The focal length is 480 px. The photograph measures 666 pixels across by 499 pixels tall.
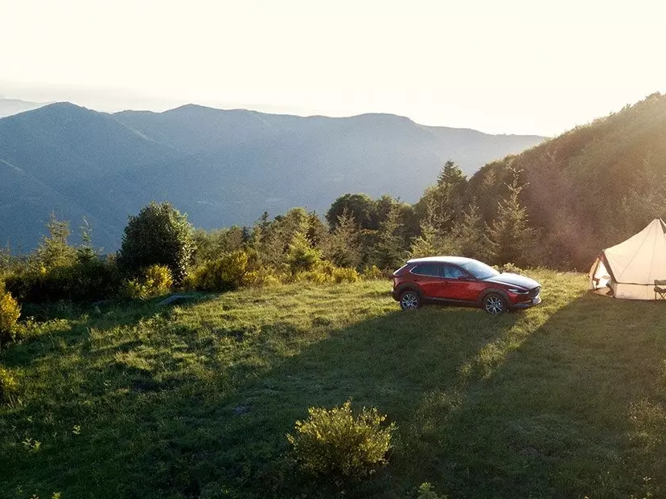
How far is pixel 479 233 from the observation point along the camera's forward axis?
3968 centimetres

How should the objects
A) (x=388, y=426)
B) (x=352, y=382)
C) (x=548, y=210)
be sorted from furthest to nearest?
(x=548, y=210) → (x=352, y=382) → (x=388, y=426)

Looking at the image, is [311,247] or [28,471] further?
[311,247]

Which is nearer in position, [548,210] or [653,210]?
[653,210]

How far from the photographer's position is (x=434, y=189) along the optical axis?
213ft

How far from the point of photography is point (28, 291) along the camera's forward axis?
23096 mm

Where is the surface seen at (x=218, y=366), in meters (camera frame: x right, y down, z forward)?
(-3.27, 3.39, 14.09)

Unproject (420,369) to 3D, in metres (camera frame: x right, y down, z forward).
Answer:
(2.32, 3.17, 12.45)

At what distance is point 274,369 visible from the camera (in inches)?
533

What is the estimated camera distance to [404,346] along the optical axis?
46.5 ft

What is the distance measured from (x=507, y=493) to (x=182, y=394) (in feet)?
27.0

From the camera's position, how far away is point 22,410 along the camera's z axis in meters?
12.4

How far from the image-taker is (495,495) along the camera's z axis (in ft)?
24.3

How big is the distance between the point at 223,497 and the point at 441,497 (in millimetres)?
3723

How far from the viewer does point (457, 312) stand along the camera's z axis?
642 inches

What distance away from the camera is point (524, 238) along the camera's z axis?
3457cm

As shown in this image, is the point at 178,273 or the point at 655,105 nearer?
the point at 178,273

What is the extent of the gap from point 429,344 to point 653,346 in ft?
19.5

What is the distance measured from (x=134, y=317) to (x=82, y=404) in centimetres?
722

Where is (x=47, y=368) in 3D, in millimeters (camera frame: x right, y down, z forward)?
(-8326, 3493, 14762)

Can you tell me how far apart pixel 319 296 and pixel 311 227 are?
22178mm

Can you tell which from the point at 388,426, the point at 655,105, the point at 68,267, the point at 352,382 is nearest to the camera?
the point at 388,426

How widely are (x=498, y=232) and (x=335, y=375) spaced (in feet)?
81.4
